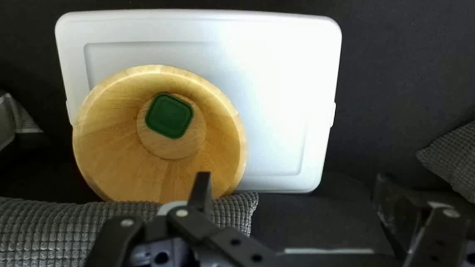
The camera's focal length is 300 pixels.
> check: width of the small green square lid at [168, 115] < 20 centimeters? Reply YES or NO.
YES
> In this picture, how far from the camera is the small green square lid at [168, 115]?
The small green square lid at [168, 115] sits about 0.666 meters away.
